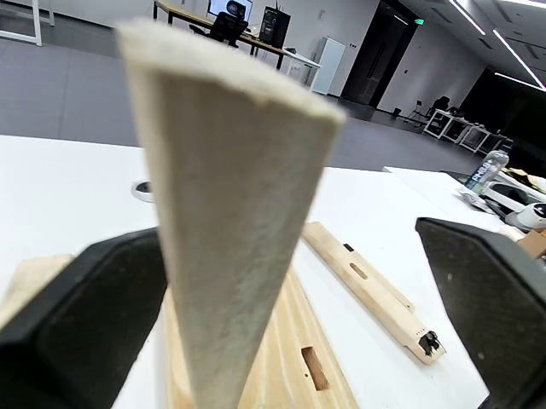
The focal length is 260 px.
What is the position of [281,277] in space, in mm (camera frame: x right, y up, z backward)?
(0, -14, -61)

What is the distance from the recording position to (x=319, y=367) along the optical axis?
211 mm

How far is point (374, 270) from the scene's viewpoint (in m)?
0.350

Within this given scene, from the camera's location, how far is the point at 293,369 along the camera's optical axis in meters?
0.202

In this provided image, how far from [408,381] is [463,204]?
784 millimetres

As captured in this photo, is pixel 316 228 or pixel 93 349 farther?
pixel 316 228

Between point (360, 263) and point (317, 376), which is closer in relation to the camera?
point (317, 376)

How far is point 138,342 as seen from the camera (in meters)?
0.069

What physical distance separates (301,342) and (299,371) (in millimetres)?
24

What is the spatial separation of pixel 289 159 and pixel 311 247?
1.148ft

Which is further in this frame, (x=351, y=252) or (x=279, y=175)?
(x=351, y=252)

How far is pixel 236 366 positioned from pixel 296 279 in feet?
0.663

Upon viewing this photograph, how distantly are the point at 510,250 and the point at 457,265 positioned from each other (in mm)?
14

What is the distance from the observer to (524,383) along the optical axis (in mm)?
49

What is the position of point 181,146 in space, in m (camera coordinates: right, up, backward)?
(-0.014, 0.010, -0.035)

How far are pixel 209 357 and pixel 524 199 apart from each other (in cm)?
108.7

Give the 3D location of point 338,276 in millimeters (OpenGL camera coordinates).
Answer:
(75, -79, -349)

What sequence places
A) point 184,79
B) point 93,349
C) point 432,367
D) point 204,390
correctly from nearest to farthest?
point 184,79 < point 93,349 < point 204,390 < point 432,367

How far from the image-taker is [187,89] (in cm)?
3.1

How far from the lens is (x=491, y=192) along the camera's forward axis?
0.835 m

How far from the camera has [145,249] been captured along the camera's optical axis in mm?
68

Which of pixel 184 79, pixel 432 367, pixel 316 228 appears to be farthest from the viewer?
pixel 316 228

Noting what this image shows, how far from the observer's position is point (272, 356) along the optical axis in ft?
0.674
